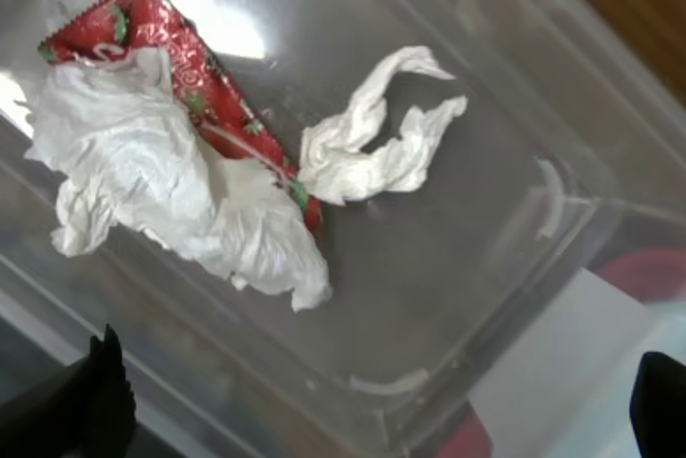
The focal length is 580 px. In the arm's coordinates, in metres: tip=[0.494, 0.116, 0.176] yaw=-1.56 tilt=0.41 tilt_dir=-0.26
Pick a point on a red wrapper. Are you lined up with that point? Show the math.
Red wrapper: at (131, 20)
Where the gripper would land: (335, 224)
Offset right in the picture ≈ -0.087 m
Offset up in the picture ≈ 0.089 m
Picture right, in the arm's axes = (cos(yaw), sin(yaw)) = (cos(-1.56), sin(-1.56)) = (0.011, -1.000)
Picture up, in the arm's axes = (-sin(yaw), cos(yaw)) = (1.000, 0.011)
Move = offset right × picture right + offset up × picture up = -0.087 × (0.011, -1.000) + 0.089 × (1.000, 0.011) = (0.088, 0.088) m
Goal = tip + move = (0.494, 0.116) + (0.088, 0.088) = (0.582, 0.204) m
Length of the move = √(0.088² + 0.088²) = 0.124 m
Lined up (within 0.02 m)? 0.124 ≥ 0.02, so no
